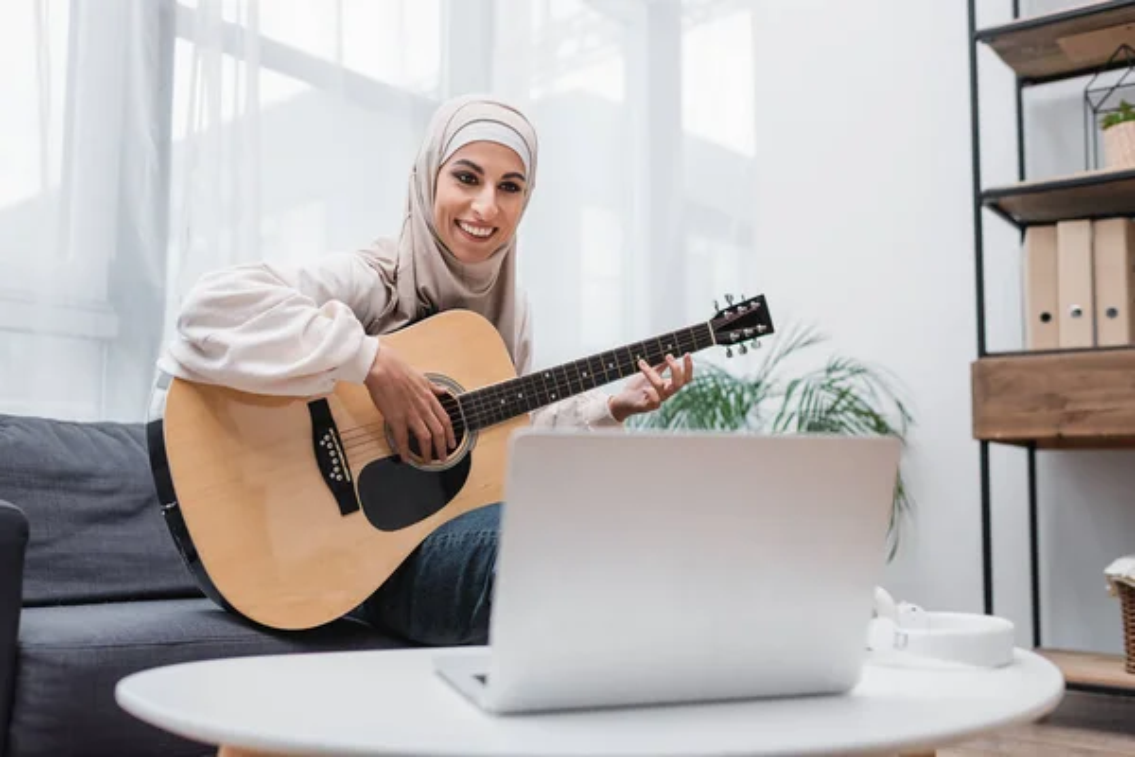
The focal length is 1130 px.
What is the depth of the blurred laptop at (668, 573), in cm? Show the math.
Endpoints: (440, 660), (864, 660)
Real span ≈ 26.4 cm
Span in the image = 864 - 440 = 424 px
Depth = focal length * real span / span in the image = 1130 * 26.4 / 424 = 70.4 cm
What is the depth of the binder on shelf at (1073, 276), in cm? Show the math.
Endpoints: (1074, 221), (1076, 348)
Real span ≈ 25.2 cm
Span in the image = sqrt((1076 - 1074)^2 + (348 - 221)^2) = 127 px
Depth = focal length * real span / span in the image = 1130 * 25.2 / 127 = 224.2 cm
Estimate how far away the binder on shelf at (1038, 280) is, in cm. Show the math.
Endpoints: (1040, 225), (1041, 349)
Real span ≈ 25.2 cm
Span in the image = sqrt((1041 - 1040)^2 + (349 - 225)^2) = 124 px
Depth = focal length * real span / span in the image = 1130 * 25.2 / 124 = 229.6 cm
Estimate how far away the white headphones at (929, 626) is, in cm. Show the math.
Endpoints: (870, 620), (1014, 647)
Real span ≈ 11.6 cm
Span in the image = sqrt((1014 - 870)^2 + (647 - 620)^2) = 147 px
Depth = focal length * real span / span in the image = 1130 * 11.6 / 147 = 89.2 cm
